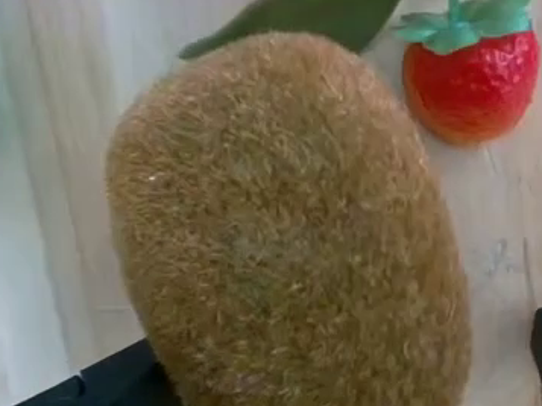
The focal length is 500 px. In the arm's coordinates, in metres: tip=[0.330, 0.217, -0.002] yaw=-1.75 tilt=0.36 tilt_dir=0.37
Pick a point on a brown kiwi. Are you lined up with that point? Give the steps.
Brown kiwi: at (290, 256)
Where the gripper would land: (388, 339)
Offset right in the picture ≈ -0.010 m
Offset up in the picture ≈ 0.021 m
Picture right, in the arm's axes = (cos(yaw), sin(yaw)) = (cos(-1.75), sin(-1.75)) = (-0.178, -0.984)
Picture up, in the arm's axes = (-sin(yaw), cos(yaw)) = (0.984, -0.178)
Move = offset right × picture right + offset up × picture up = -0.010 × (-0.178, -0.984) + 0.021 × (0.984, -0.178) = (0.022, 0.006) m
New position = tip + move = (0.330, 0.217) + (0.022, 0.006) = (0.352, 0.223) m
Length of the move = √(0.022² + 0.006²) = 0.023 m
Lined up (within 0.02 m)? 0.023 ≥ 0.02, so no
